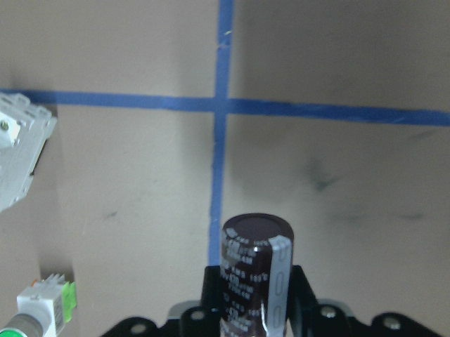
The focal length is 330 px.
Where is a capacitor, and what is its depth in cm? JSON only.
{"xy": [256, 239], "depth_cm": 12.7}
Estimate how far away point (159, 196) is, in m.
0.254
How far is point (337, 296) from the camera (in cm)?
27.0
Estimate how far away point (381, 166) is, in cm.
23.7
